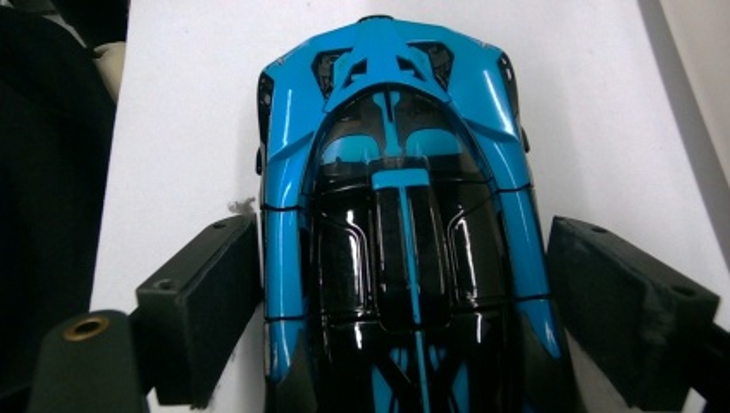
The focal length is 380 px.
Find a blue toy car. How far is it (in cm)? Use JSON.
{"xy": [414, 327], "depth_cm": 6.3}
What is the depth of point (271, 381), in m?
0.07
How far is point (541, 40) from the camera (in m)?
0.13
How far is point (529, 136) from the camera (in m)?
0.12
